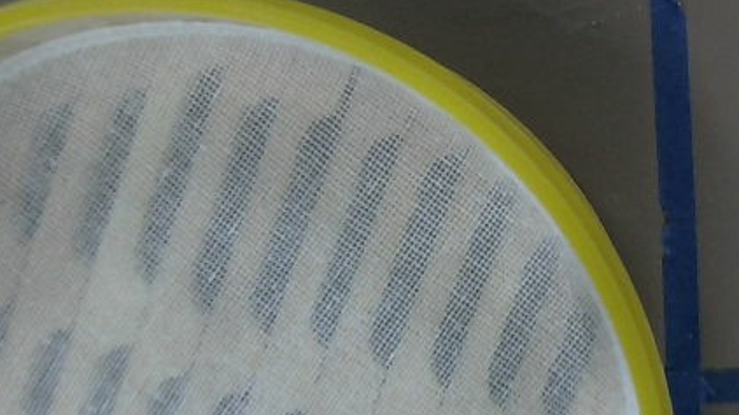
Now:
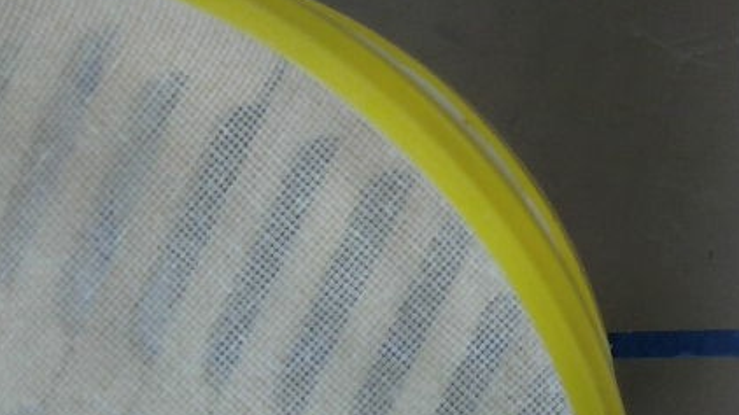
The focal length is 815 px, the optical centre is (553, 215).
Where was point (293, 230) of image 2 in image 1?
moved
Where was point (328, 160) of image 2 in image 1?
moved
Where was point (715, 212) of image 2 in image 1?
[619, 224]
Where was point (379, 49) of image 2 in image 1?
moved
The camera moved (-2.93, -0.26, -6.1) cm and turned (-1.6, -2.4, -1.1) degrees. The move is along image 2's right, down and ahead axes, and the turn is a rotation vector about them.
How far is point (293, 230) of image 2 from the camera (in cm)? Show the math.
In image 1: it moved, so can't triangulate
Estimated depth ≈ 15.7 cm
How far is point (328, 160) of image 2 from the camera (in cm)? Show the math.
In image 1: it moved, so can't triangulate
Estimated depth ≈ 15.2 cm
